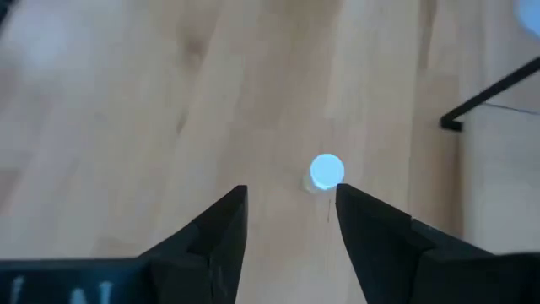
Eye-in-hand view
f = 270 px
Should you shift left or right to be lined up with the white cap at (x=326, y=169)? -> Looks like right.
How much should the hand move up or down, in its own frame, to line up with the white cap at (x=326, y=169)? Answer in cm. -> Move 3 cm down.
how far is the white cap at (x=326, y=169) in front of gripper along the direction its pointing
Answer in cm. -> 10 cm or so.
